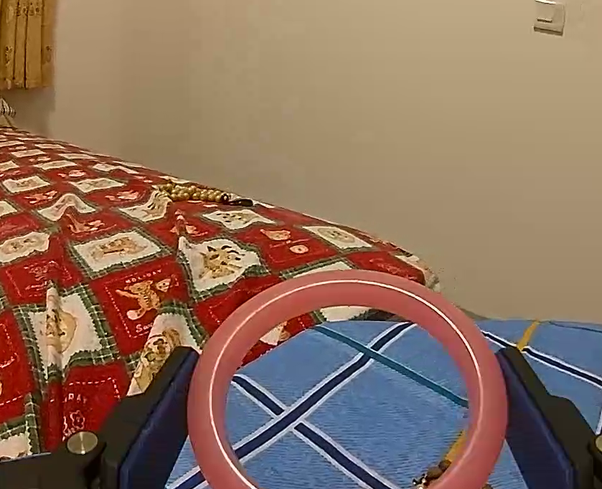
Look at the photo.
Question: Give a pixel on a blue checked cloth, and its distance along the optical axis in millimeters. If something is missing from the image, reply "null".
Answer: (382, 373), 257 mm

